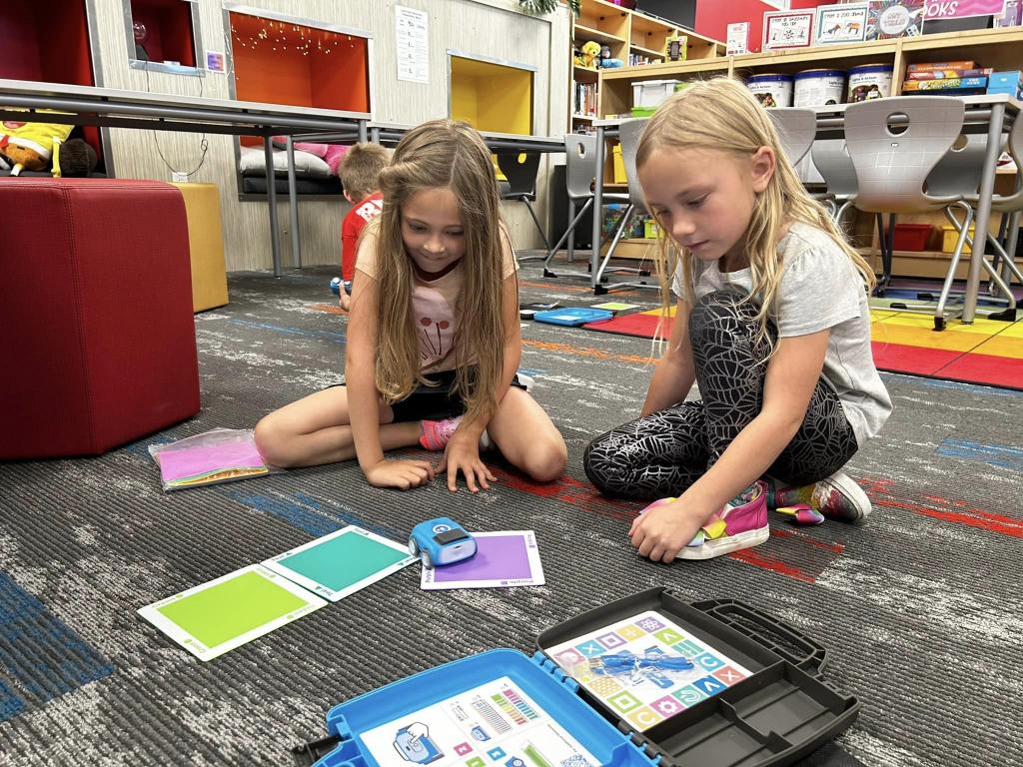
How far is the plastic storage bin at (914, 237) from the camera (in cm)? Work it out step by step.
Edge pixels: (893, 236), (933, 236)
Actual size ≈ 22.2 cm
Size in the image = 933 - 893 = 40 px
Focal length ≈ 730 px
Depth = focal length · actual size / size in the image = 730 · 22.2 / 40 = 405.1 cm
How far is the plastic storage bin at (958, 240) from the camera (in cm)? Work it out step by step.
Edge pixels: (941, 241), (971, 241)
Actual size ≈ 16.5 cm
Size in the image = 971 - 941 = 30 px
Depth = focal length · actual size / size in the image = 730 · 16.5 / 30 = 401.5 cm
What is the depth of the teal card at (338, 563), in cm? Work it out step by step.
Edge pixels: (262, 564), (414, 558)
Actual size ≈ 19.3 cm
Size in the image = √((414 - 262)² + (564 - 558)²) = 152 px
Depth = focal length · actual size / size in the image = 730 · 19.3 / 152 = 92.7 cm
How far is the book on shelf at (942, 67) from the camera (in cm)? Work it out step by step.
Edge pixels: (908, 67), (975, 65)
Actual size ≈ 32.8 cm
Size in the image = √((975 - 908)² + (67 - 65)²) = 67 px
Depth = focal length · actual size / size in the image = 730 · 32.8 / 67 = 357.4 cm
